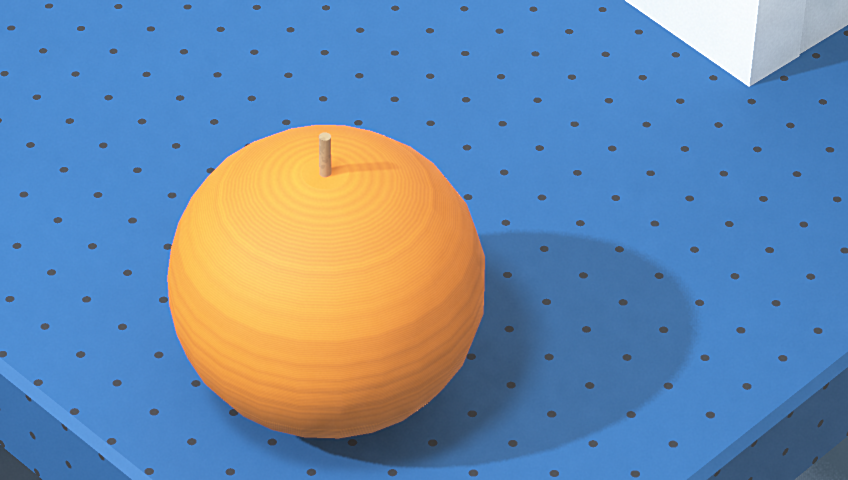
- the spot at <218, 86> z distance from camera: 747 mm
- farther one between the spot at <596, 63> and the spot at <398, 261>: the spot at <596, 63>
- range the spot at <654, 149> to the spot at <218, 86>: 107 mm
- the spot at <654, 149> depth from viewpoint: 732 mm
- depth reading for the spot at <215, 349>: 633 mm
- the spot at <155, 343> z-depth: 683 mm
